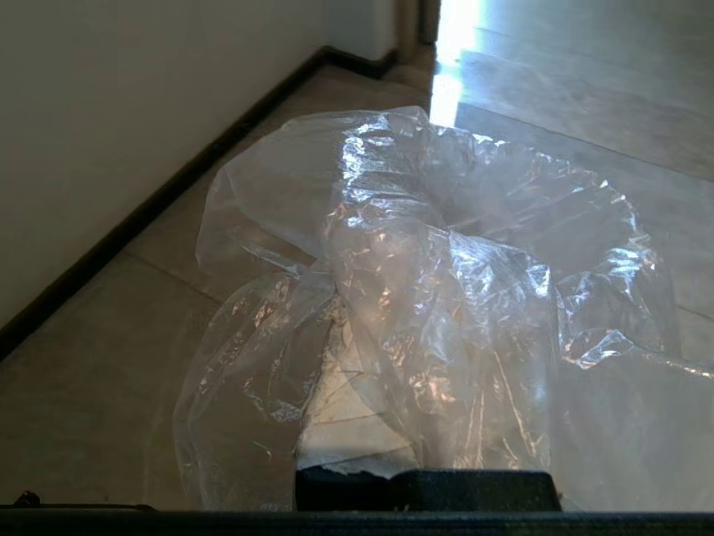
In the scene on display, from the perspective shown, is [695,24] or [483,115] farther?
[695,24]

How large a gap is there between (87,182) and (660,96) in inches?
52.79

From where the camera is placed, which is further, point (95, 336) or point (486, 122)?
point (486, 122)

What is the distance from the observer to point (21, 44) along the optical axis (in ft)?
2.23

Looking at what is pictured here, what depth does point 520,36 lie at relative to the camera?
1422 mm

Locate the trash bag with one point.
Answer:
(444, 298)

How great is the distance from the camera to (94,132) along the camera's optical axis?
2.731 ft

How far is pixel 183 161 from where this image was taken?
3.420ft

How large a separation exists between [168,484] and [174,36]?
773mm

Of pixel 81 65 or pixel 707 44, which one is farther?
pixel 707 44

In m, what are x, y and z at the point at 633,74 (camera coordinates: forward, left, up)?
(1.291, -0.740, 0.520)

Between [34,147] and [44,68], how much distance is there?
121mm

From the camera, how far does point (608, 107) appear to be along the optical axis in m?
1.21

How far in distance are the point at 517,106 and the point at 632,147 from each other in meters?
0.29

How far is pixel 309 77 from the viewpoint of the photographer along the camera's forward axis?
1314mm

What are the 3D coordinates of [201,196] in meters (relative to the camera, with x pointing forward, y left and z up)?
(1.056, 0.342, 0.155)

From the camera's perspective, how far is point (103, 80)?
808 millimetres

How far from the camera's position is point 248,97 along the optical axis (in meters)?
1.15
